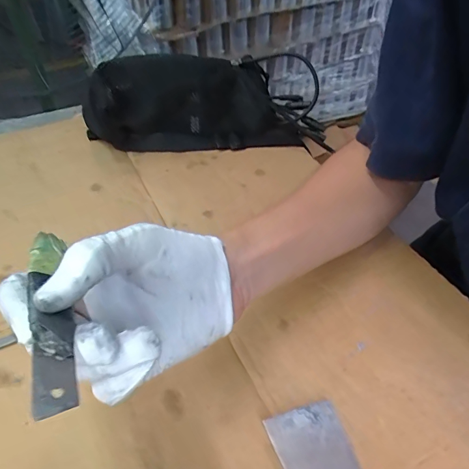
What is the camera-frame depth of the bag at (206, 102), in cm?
49.5
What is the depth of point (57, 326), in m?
0.192
